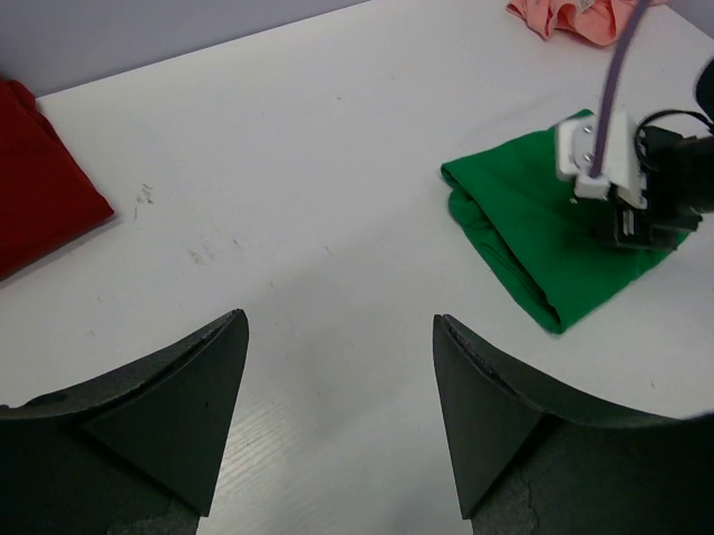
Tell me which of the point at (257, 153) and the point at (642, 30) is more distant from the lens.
The point at (642, 30)
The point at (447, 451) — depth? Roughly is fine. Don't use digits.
Thirty-five centimetres
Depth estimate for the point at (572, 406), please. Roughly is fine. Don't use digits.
Seven centimetres
